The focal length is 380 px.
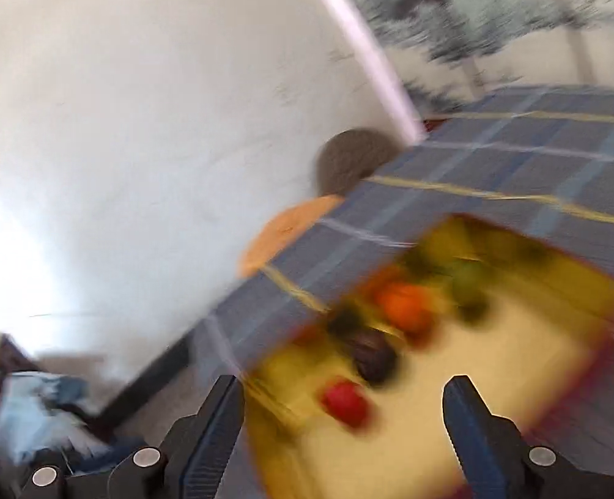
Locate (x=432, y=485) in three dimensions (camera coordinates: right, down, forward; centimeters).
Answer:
(7.1, 13.7, 17.8)

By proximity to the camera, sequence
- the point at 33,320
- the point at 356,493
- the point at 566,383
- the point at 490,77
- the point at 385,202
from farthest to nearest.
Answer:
1. the point at 33,320
2. the point at 490,77
3. the point at 385,202
4. the point at 356,493
5. the point at 566,383

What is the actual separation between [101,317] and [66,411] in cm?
49.5

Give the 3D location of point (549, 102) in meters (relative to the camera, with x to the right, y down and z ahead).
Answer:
(0.379, -0.248, 0.480)

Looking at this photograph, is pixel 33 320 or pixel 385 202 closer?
pixel 385 202

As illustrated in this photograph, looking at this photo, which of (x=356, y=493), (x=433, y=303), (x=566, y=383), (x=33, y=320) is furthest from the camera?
(x=33, y=320)

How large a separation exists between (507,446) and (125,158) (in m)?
1.675

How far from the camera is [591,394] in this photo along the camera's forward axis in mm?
160

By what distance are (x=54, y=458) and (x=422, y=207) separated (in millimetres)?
440

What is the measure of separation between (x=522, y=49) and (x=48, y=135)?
1.850 meters

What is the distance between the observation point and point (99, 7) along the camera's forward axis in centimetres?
121.0

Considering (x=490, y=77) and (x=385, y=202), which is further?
(x=490, y=77)

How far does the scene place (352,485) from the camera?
208 millimetres

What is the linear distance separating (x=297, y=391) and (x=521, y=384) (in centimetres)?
18.5

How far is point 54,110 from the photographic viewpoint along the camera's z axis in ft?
4.190

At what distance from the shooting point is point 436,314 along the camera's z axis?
289mm

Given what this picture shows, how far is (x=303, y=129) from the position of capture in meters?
1.699

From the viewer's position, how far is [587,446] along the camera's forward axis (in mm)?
139

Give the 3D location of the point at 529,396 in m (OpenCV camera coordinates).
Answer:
(0.134, 0.087, 0.186)

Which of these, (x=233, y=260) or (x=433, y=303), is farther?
(x=233, y=260)

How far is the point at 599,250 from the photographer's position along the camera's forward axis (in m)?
0.232

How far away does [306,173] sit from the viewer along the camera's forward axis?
5.757 ft

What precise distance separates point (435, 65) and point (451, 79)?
0.297ft
